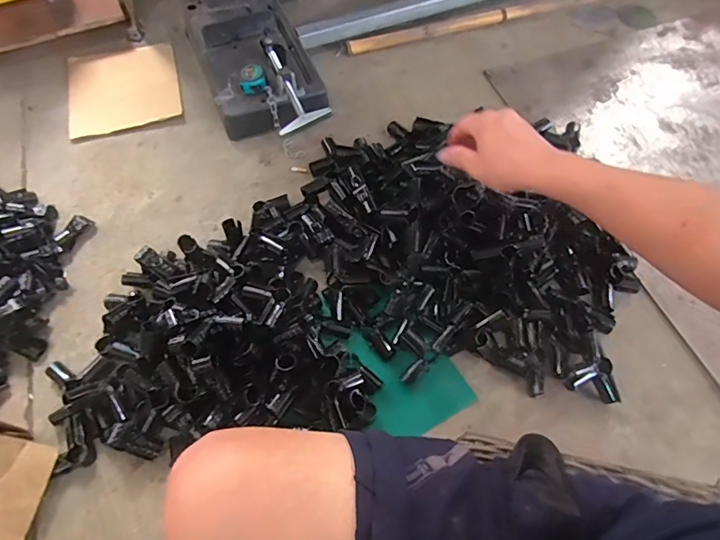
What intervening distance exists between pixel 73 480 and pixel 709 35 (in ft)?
5.869

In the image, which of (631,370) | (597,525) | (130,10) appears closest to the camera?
(597,525)

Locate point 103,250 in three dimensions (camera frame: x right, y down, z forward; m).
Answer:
(-0.522, -0.039, 0.967)

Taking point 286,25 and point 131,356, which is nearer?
point 131,356

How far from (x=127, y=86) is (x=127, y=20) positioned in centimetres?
28.6

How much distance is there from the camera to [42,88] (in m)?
1.216

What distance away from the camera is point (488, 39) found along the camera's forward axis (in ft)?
4.205

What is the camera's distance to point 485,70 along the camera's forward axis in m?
1.242

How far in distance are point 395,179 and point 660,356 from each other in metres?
0.606

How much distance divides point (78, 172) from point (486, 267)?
0.905 m

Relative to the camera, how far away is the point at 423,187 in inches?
33.03

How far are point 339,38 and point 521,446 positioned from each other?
45.18 inches

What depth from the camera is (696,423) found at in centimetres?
81.2

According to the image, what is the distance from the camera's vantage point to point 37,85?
3.992 feet

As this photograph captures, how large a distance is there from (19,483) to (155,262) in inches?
15.48

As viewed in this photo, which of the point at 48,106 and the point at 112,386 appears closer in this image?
the point at 112,386

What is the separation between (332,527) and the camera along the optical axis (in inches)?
14.20

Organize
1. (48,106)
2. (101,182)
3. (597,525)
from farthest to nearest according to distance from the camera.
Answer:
(48,106), (101,182), (597,525)

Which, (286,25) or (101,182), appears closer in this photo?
(101,182)

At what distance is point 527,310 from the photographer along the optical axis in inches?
34.11

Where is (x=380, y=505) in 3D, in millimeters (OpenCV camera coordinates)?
(16, 185, 374)

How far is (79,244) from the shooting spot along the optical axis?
0.971 meters

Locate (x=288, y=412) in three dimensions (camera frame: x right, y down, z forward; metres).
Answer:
(-0.120, 0.238, 0.794)
